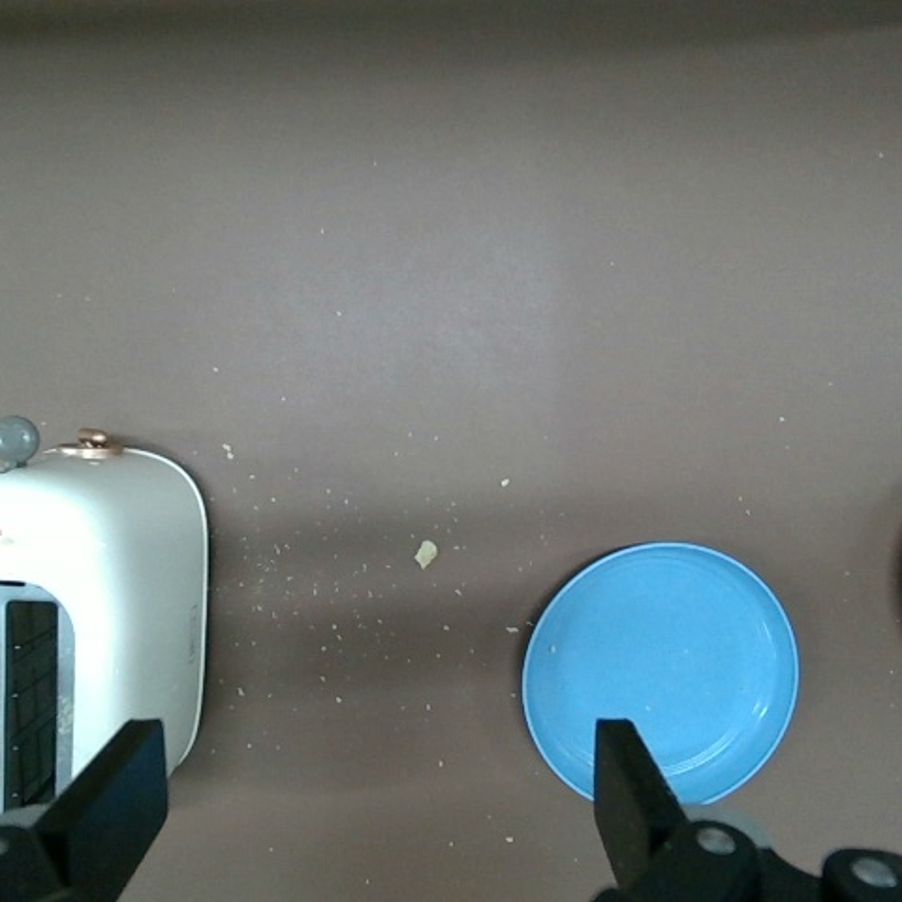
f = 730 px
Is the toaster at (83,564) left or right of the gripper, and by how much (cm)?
left: 15.7 cm
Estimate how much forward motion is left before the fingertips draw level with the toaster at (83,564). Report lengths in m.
~0.186 m
